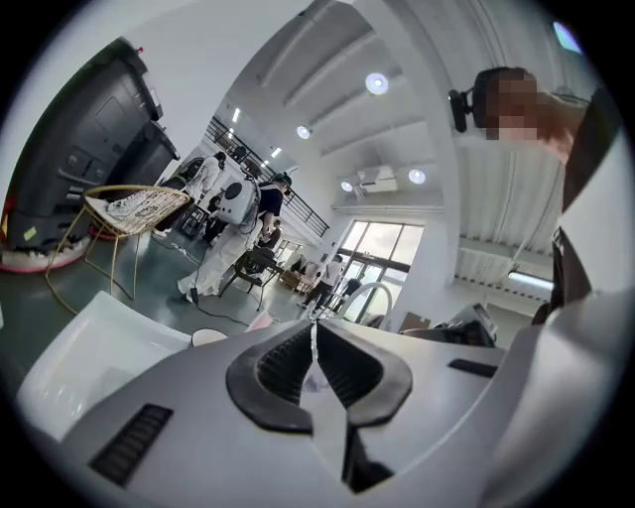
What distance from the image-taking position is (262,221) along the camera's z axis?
57.10 inches

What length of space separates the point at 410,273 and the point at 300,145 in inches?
262.62

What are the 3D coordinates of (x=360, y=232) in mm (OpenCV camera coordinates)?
(1981, -728, 6485)

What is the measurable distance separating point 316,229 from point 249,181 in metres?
5.993

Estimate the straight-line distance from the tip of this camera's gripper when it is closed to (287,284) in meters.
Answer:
6.052

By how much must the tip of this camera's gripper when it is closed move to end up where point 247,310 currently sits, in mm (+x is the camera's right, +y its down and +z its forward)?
(-865, 713, 1597)

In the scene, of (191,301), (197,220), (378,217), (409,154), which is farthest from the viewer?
(378,217)

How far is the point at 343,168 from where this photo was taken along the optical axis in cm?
613.5

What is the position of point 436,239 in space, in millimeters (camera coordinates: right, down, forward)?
(3747, -293, 3952)

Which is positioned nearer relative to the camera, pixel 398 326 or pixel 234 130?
pixel 398 326

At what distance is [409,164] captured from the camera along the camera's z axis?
4246mm

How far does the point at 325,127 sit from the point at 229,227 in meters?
5.766

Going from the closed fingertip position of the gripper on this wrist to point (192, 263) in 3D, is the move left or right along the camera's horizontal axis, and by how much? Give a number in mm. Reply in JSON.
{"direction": "left", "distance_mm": 1842}

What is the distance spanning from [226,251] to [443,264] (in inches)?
196.89

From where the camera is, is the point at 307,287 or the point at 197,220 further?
the point at 307,287

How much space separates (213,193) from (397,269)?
6.814 meters

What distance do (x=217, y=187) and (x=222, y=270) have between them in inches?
185.82

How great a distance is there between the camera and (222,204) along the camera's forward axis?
117.9 centimetres

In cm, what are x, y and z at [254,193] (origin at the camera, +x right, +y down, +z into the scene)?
(-55.8, -50.0, 126.0)

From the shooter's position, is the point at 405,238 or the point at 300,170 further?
the point at 300,170

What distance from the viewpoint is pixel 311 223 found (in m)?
7.015

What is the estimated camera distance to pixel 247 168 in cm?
537.7

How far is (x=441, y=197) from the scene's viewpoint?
381.1 centimetres

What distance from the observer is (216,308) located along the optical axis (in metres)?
1.314

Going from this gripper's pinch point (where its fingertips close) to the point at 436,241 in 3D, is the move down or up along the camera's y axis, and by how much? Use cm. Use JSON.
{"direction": "up", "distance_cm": 28.2}

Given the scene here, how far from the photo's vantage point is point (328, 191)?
710.6 cm

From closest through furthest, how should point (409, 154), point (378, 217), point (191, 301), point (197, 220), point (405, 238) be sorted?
point (191, 301)
point (197, 220)
point (409, 154)
point (405, 238)
point (378, 217)
